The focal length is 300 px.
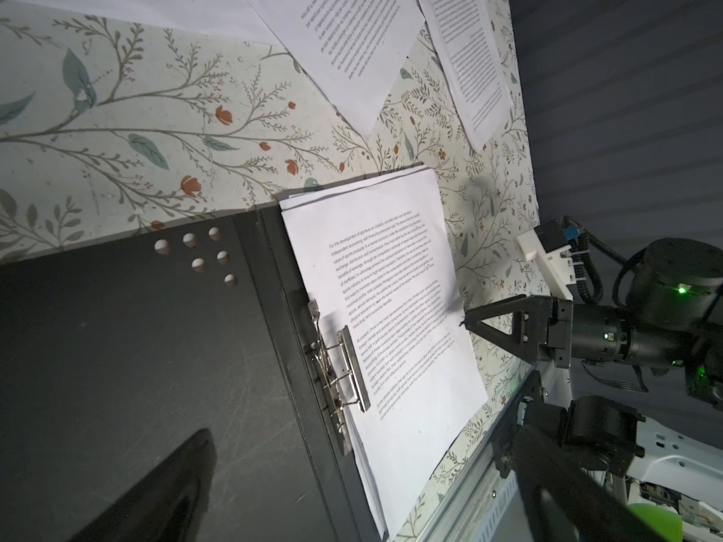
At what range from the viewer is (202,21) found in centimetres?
20.2

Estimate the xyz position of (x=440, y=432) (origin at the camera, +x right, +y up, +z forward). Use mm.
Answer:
(92, -175, 353)

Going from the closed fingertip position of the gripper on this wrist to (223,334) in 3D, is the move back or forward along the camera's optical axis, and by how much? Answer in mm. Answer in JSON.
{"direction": "forward", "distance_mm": 104}

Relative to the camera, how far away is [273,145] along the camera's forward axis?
0.23m

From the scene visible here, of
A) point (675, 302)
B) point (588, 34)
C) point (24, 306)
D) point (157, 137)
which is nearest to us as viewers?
point (24, 306)

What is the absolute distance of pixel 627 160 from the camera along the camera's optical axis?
56.4 centimetres

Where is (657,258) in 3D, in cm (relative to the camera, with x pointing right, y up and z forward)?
(26.5, 1.1, 26.9)

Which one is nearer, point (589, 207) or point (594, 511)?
point (594, 511)

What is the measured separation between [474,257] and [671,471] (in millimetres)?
326

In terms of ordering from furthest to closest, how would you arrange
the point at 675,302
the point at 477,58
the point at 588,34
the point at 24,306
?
the point at 588,34 > the point at 477,58 > the point at 675,302 > the point at 24,306

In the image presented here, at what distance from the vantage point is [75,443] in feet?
0.49

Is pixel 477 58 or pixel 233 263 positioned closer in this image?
pixel 233 263

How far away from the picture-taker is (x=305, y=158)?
25.2 cm

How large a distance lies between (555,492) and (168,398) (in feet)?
0.62

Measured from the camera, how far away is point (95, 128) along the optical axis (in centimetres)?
16.3

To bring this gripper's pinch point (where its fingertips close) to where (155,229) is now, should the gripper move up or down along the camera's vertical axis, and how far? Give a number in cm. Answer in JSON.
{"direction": "up", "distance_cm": 7.4}

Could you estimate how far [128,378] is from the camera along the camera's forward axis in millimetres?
165

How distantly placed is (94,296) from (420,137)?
332 mm

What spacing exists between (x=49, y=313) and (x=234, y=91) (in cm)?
16.4

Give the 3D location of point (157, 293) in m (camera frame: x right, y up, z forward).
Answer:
(-0.116, -0.012, 0.175)

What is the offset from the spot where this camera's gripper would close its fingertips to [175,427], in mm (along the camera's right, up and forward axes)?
(-109, -34, 84)

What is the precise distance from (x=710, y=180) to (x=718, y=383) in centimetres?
42.5

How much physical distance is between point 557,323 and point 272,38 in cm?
35.3

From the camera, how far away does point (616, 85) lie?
1.806 ft

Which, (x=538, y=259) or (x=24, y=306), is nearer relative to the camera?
(x=24, y=306)

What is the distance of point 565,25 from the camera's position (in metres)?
0.58

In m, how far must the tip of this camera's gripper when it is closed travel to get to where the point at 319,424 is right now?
0.17
